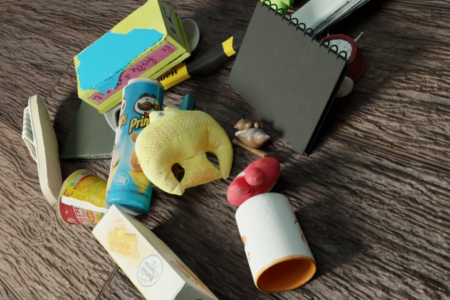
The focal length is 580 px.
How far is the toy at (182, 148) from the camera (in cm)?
92.9
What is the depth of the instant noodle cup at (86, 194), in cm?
100.1
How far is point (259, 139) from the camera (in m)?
0.896
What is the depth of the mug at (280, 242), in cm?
77.3
